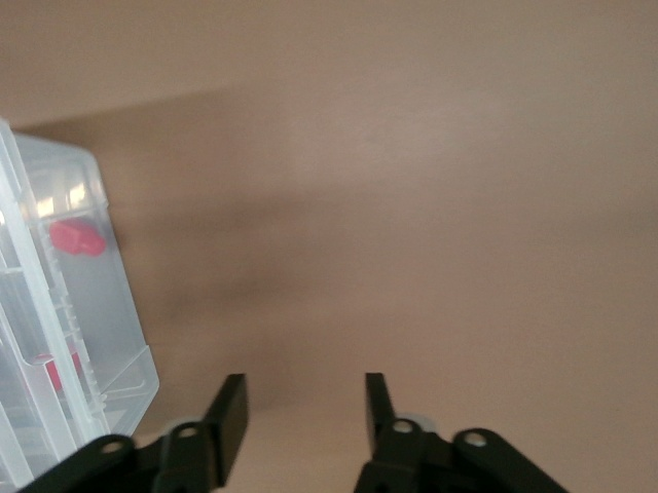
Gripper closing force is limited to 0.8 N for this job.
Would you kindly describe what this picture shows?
A clear plastic container with pinkish-red objects in it sits at the left on a plain tan surface, with two black gripper fingers reaching in from the bottom edge.

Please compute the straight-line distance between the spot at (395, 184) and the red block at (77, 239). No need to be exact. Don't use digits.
Thirty-seven centimetres.

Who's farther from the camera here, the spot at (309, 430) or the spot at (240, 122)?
The spot at (309, 430).

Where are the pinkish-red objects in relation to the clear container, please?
The pinkish-red objects are inside the clear container.

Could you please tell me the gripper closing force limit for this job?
0.8 N

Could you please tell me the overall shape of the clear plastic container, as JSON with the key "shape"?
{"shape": "rectangular box"}

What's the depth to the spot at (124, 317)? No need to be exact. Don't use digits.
Fifty centimetres.

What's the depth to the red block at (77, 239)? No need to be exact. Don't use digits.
Forty-five centimetres.

